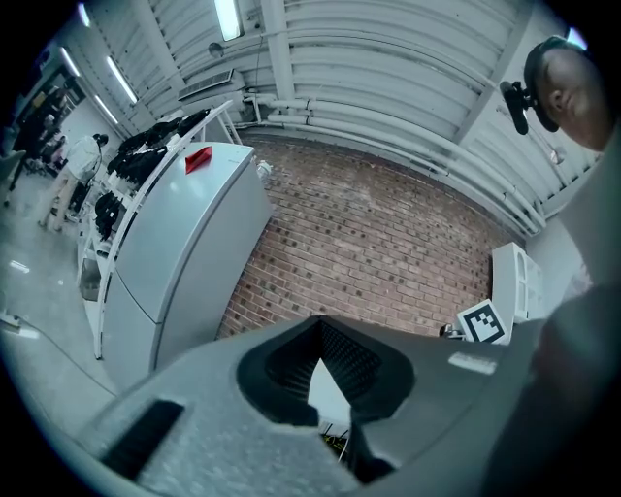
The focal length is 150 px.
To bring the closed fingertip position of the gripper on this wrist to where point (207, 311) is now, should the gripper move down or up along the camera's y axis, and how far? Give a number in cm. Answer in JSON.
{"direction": "down", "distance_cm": 31.5}

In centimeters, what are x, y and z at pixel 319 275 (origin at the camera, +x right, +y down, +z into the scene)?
(3.7, 21.0, 100.0)

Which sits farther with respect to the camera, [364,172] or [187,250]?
[364,172]

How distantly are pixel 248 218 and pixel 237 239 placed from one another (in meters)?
0.138

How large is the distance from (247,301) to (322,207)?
919 millimetres

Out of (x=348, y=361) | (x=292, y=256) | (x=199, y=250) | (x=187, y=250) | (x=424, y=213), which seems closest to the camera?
(x=348, y=361)

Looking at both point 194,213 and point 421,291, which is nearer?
point 194,213

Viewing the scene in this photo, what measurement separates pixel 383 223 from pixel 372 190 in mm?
335

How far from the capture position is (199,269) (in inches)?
21.57

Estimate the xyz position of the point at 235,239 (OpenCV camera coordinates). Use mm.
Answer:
(-438, -31, 755)

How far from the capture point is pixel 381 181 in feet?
4.121

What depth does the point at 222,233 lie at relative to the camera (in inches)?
25.06

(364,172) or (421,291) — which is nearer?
(421,291)

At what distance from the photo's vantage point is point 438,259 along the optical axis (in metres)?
0.992

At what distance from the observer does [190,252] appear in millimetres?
479

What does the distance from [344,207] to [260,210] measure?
0.660m

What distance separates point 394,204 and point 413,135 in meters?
0.753

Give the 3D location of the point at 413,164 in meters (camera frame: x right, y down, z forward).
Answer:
(1.095, -0.887, 1.316)

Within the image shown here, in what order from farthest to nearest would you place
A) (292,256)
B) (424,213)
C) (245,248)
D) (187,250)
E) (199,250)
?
(424,213) > (292,256) > (245,248) > (199,250) > (187,250)

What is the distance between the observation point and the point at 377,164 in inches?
52.48

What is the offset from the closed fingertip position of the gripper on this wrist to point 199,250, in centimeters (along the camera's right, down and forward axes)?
(-48.9, -2.8, 41.3)

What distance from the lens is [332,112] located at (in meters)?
1.131

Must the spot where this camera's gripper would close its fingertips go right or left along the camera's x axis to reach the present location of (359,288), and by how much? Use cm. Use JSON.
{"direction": "right", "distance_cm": 30.2}

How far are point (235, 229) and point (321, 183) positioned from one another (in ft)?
2.817

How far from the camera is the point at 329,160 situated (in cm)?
135.9

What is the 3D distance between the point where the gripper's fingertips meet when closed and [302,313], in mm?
909

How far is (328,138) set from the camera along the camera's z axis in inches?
57.96
